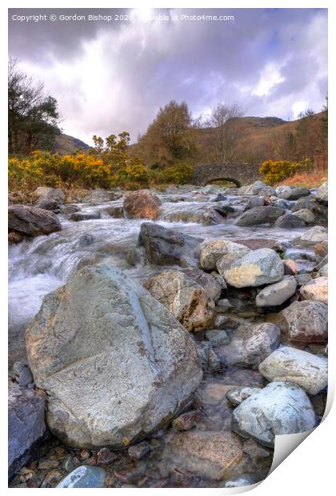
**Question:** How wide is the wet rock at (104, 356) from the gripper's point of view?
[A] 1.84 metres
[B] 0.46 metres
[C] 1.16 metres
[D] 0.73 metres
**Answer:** D

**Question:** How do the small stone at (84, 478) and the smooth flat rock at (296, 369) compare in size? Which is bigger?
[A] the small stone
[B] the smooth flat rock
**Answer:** B

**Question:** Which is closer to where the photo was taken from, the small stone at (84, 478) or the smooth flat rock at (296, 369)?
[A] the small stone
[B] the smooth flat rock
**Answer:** A

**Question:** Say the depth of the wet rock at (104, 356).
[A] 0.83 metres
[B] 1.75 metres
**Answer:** B

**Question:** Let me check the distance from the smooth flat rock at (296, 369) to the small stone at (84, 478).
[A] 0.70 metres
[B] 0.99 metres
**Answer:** B

